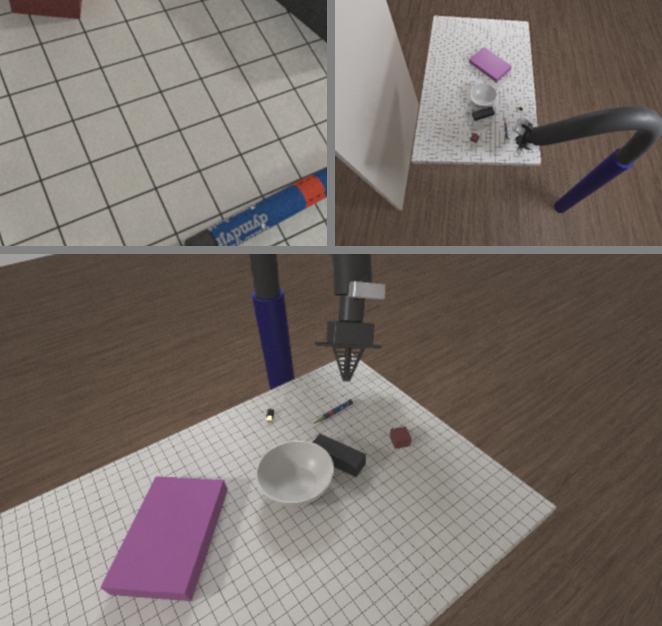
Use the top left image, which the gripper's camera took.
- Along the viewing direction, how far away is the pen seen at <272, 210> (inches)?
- Roughly 7.6 in.
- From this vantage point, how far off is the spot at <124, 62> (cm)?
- Around 22.6 cm.
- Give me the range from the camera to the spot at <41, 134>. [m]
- Around 0.207 m.
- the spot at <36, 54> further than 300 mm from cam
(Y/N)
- N.
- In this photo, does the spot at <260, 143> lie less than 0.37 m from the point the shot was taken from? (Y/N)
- Y.
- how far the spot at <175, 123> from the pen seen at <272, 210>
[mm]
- It's about 54 mm.
